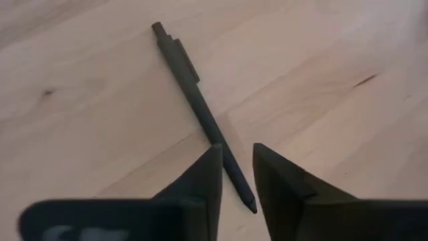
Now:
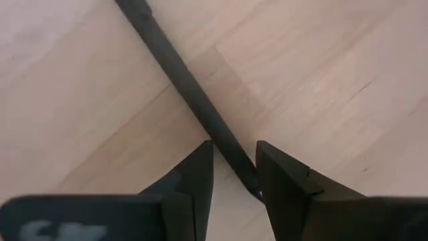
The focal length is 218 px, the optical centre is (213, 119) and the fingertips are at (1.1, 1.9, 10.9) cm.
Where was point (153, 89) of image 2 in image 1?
[181, 134]
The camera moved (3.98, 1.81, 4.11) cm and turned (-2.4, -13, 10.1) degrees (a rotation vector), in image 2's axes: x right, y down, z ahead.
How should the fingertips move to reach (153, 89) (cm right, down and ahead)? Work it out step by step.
In image 1: (181, 134)
Lens distortion: small
With the camera's turn undone = (181, 134) rotated by (2.4, 13, -10.1) degrees = (233, 126)
Parallax in x = 233 − 153 = 80 px
Pixels from centre = 233 − 213 = 20 px
Depth = (focal length × move right − pixels from centre × move ahead) ÷ parallax = (218 × 3.98 − 20 × 4.11) ÷ 80 = (867.64 − 82.2) ÷ 80 = 785.44 ÷ 80 = 9.8 cm
Right of the camera = (x − centre x) × depth ÷ focal length = (153 − 213) × 9.8 ÷ 218 = -2.7 cm
Down from the camera = (y − centre y) × depth ÷ focal length = (89 − 119) × 9.8 ÷ 218 = -1.3 cm
Offset = (right, down, depth) − fingertips = (-2.7, -1.3, 9.8) − (1.1, 1.9, 10.9) = (-3.8, -3.2, -1.1) cm
Between the fingers? no
